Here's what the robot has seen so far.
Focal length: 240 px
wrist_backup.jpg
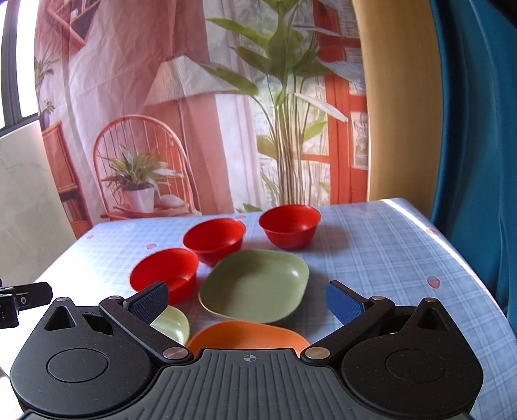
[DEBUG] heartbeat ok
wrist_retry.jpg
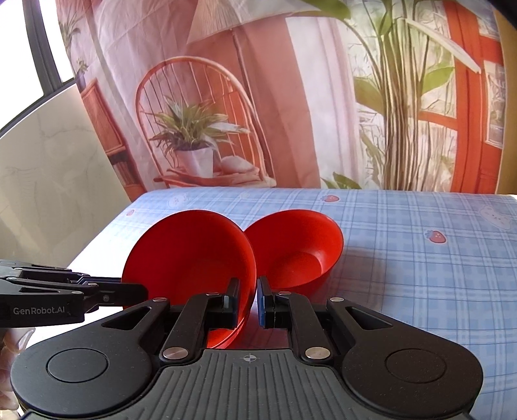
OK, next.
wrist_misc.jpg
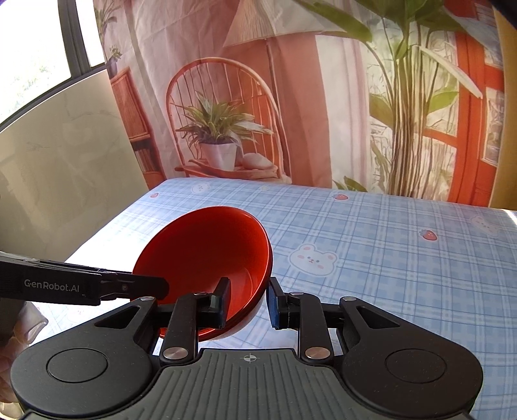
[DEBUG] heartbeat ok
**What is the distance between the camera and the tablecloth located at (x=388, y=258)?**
29.1 centimetres

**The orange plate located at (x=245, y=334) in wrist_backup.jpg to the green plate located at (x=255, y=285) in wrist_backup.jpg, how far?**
11.6 centimetres

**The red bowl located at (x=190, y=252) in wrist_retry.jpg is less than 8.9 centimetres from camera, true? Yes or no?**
no

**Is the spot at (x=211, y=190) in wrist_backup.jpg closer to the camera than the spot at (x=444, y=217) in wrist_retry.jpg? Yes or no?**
no

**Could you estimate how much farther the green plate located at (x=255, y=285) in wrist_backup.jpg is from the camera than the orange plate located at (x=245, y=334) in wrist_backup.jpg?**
11.2 centimetres

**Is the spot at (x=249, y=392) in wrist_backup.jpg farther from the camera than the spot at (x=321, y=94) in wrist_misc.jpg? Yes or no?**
no

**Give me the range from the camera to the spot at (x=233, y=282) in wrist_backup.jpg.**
37.2 centimetres

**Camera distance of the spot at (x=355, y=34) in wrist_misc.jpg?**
31.5 centimetres

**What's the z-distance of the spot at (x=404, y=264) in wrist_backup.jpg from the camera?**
34.0 centimetres

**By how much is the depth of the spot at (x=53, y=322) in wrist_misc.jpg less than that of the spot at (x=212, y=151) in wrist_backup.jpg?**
35.1 centimetres

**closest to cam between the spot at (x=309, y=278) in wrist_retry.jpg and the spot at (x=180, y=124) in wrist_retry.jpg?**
the spot at (x=309, y=278) in wrist_retry.jpg

